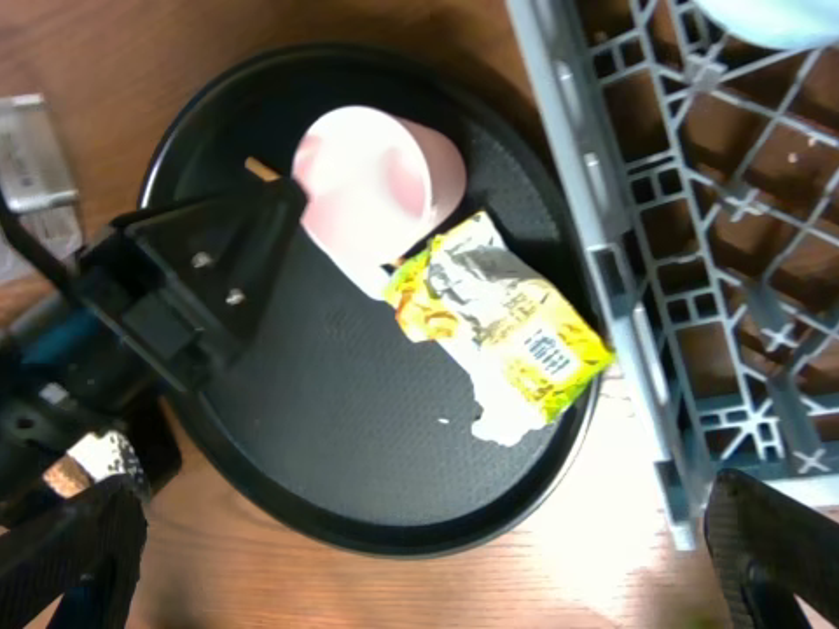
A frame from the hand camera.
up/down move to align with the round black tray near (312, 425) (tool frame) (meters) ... 0.192 down
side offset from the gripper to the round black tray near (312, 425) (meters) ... 0.090 to the left
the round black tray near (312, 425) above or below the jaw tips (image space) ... above
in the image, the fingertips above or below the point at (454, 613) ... above
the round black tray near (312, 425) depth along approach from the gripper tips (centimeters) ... 29.2
